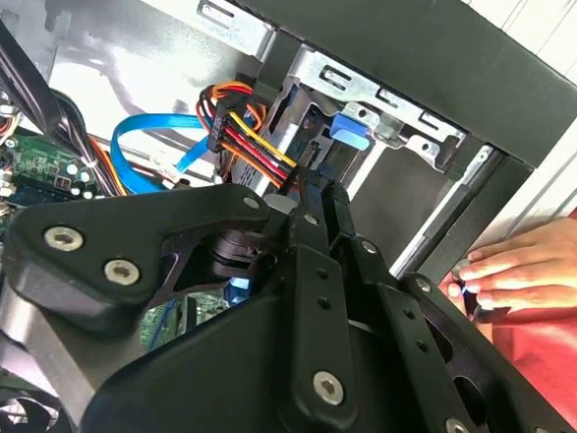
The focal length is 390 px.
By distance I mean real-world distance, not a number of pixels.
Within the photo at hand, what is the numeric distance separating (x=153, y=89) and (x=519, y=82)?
0.244 m

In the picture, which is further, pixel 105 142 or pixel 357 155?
pixel 105 142

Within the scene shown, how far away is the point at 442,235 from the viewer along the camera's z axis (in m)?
0.188

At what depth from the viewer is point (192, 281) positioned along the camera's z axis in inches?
4.19

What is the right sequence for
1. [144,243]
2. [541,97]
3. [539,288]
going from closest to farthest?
1. [144,243]
2. [541,97]
3. [539,288]

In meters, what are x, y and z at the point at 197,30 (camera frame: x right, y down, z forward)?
(-0.066, -0.134, 0.280)

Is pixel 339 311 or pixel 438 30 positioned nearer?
pixel 339 311

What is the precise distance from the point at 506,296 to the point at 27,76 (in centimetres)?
43.6

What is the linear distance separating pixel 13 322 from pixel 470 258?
448 millimetres

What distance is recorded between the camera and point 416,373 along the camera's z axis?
7.3cm

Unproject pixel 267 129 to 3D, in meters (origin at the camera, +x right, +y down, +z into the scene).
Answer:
(-0.011, -0.047, 0.212)

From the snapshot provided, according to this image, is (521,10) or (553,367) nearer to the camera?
(521,10)

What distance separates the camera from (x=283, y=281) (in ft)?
0.295

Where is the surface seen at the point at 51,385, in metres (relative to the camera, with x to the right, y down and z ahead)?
(-0.041, 0.029, 0.066)

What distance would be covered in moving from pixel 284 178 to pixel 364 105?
45mm

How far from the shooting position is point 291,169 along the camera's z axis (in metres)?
0.159

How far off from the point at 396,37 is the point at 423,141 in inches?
2.13

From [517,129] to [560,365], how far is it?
583 millimetres

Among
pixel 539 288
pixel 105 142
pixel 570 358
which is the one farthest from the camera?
pixel 570 358

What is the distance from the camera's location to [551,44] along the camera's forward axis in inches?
12.98

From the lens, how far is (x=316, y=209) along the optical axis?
13.0cm

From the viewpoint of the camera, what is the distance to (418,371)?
7.4 cm

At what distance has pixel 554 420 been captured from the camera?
0.081 metres
